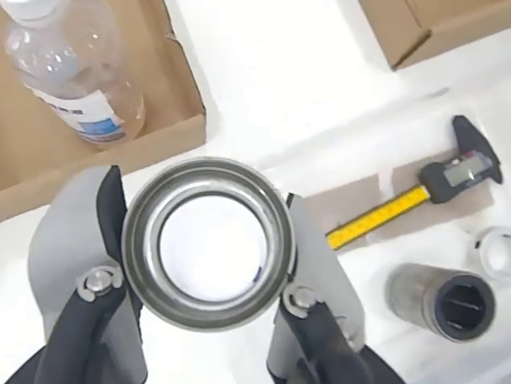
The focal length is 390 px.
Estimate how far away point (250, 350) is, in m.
0.334
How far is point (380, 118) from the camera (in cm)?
35.6
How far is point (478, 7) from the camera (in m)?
0.368
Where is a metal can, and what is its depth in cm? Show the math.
Position in the image: (207, 234)
Opposite edges: (209, 157), (209, 330)
Span in the image = 330 − 157 = 173 px
Physical span ≈ 4.6 cm
Distance from the camera = focal length × physical span ÷ span in the image = 390 × 4.6 ÷ 173 = 10.4 cm
